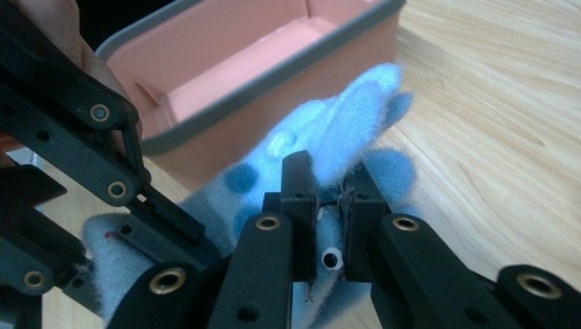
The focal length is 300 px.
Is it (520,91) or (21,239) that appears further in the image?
(520,91)

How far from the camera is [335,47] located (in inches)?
8.95

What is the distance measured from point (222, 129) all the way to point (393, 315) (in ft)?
0.617

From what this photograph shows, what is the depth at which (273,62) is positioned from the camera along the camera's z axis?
0.359 meters

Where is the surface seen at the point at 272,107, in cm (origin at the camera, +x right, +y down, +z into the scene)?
(-1.4, -4.5, 23.8)

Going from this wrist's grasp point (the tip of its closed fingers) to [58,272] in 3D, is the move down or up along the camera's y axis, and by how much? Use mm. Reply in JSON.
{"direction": "down", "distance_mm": 26}

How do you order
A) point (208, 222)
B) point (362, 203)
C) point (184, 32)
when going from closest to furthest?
1. point (362, 203)
2. point (208, 222)
3. point (184, 32)

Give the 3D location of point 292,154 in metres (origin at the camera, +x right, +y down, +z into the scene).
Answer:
(0.001, -0.003, 0.103)

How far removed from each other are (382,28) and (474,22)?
0.151 meters

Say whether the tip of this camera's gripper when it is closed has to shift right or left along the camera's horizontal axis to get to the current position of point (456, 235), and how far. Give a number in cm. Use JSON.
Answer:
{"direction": "right", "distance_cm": 10.6}

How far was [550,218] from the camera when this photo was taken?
19.7 cm

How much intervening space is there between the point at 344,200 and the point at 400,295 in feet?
0.098

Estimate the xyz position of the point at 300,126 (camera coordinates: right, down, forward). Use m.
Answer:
(0.004, -0.015, 0.116)

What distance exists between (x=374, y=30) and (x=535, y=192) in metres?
0.169

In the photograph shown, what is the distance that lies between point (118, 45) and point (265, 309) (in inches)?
14.07

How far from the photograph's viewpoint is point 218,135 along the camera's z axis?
0.228 metres

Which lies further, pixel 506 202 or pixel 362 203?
pixel 506 202

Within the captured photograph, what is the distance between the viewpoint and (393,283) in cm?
6.3

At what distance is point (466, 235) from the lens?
0.203 metres

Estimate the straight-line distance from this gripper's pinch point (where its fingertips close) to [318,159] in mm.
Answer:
19

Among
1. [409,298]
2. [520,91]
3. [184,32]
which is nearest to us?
[409,298]

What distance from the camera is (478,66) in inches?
11.25

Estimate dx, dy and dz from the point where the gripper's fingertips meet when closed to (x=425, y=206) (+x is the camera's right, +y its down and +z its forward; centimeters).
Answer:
(9.2, 2.5, 10.9)

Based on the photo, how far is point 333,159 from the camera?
0.090 metres

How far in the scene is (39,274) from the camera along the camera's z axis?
89 millimetres

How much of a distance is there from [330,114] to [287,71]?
129mm

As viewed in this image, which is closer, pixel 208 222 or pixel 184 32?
pixel 208 222
